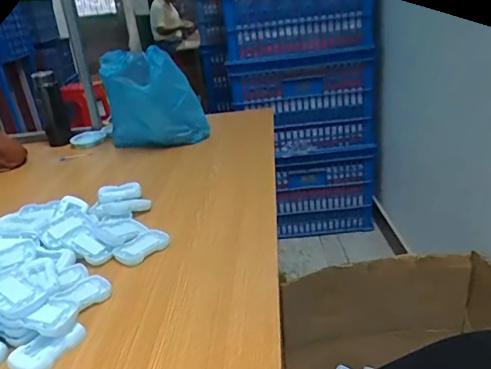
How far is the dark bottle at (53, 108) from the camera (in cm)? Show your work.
Endpoints: (40, 70), (64, 145)
Physical size: about 23.0 cm
Apparent size = sqrt((64 - 40)^2 + (145 - 70)^2) = 79 px
Focal length: about 460 px
Distance from the camera = focal length * physical size / apparent size = 460 * 23.0 / 79 = 133.9 cm
